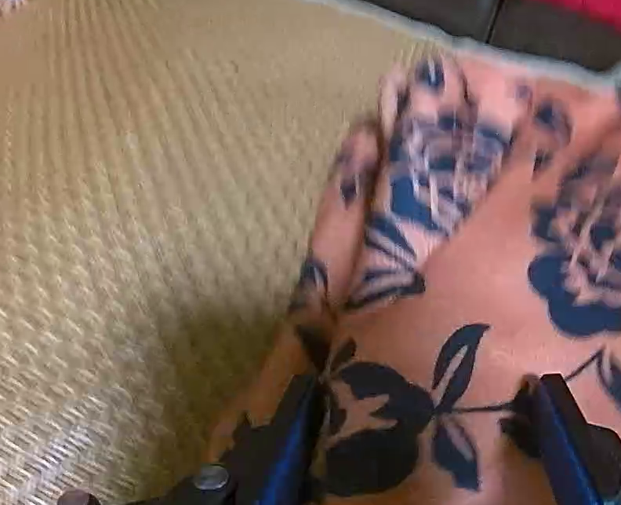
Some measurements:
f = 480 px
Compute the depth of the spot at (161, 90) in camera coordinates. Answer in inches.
Approximately 10 in.
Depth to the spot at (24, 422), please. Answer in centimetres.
15 cm.
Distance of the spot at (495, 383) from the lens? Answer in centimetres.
Looks like 11 cm.
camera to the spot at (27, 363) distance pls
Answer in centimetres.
Its depth is about 16 cm.
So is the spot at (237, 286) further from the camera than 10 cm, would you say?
Yes
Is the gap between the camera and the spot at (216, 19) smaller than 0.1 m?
No
